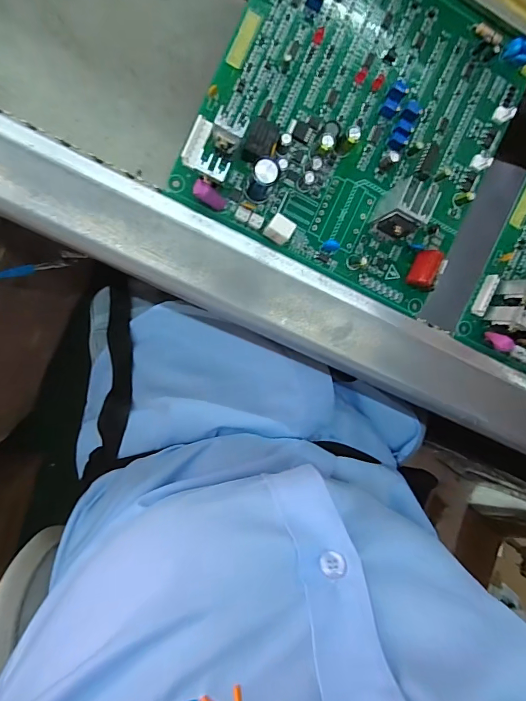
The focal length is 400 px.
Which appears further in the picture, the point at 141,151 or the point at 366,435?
the point at 366,435

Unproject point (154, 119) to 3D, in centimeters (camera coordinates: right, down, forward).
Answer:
(-8.9, -18.7, 32.1)

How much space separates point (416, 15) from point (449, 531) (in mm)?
608

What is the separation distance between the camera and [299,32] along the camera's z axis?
0.765ft

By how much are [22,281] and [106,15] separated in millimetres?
412

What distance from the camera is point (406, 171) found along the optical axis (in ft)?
0.833

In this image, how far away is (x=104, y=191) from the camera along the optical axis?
0.709ft

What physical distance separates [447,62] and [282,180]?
12.9 centimetres

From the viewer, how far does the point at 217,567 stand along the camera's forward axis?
17.1cm

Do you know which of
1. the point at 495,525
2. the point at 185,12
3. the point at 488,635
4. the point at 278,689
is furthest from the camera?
the point at 495,525

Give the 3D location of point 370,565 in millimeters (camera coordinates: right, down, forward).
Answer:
(50, 101, 192)

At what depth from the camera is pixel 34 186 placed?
0.208 metres

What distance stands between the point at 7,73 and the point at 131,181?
0.611 ft

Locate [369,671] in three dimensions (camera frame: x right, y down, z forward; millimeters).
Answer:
(40, 120, 154)

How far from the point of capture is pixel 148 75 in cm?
31.8

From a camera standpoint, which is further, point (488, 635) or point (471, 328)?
point (471, 328)

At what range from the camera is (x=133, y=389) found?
343 millimetres

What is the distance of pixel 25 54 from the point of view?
30.2 centimetres

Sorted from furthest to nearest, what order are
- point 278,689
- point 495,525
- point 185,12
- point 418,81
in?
point 495,525 > point 185,12 > point 418,81 > point 278,689

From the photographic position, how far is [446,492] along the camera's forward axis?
62.5 cm

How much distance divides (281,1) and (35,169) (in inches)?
6.71

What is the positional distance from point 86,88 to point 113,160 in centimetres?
5.8
